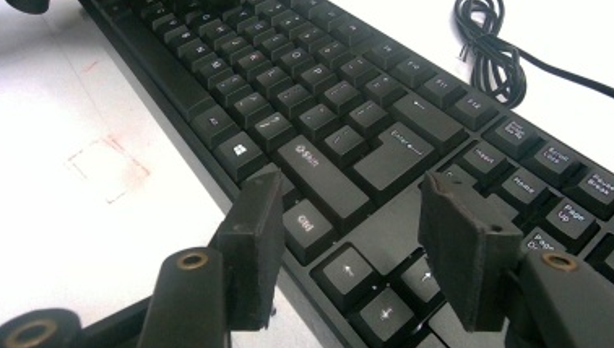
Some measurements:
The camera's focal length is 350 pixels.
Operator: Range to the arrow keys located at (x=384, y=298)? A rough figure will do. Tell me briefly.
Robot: Somewhere near 12 cm.
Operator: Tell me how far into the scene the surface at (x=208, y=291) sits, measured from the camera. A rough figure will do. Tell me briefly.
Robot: Approximately 6 cm.
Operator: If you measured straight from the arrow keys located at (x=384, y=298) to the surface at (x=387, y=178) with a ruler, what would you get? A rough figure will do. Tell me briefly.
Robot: Estimated: 5 cm.
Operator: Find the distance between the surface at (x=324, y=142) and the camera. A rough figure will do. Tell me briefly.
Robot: Looks like 16 cm.
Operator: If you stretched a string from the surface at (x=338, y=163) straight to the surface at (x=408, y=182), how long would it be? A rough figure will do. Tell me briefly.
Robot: Around 3 cm.
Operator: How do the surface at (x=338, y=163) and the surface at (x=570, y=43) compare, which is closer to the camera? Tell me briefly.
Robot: The surface at (x=338, y=163), it seems.
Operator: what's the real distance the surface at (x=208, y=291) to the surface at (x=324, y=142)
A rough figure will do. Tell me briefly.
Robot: That's roughly 11 cm.
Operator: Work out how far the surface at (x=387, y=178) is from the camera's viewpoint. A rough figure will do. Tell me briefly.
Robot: It's 14 cm away.
